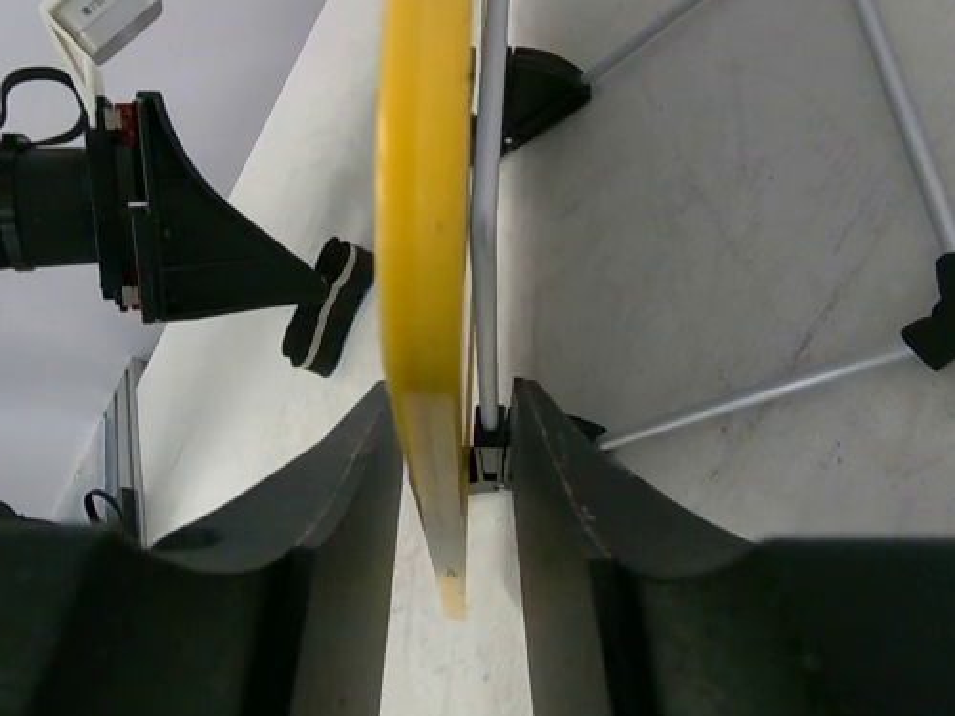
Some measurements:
Are my fingertips within 3.6 centimetres of the yellow strip at pixel (426,39)? (yes/no)
no
